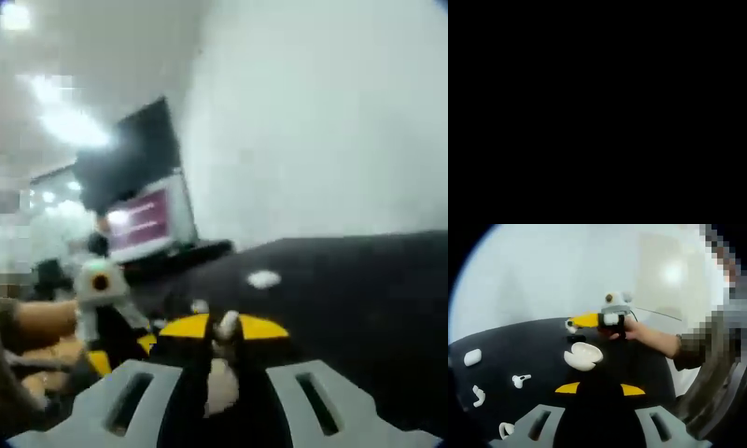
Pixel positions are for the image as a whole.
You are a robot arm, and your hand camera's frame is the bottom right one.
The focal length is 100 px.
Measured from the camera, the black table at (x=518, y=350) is 17.0 cm away.
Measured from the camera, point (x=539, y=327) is 37.4 cm away.
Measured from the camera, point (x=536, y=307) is 51.6 cm away.
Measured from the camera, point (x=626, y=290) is 59.4 cm away.
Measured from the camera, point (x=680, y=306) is 46.6 cm away.
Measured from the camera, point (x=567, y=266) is 58.1 cm away.
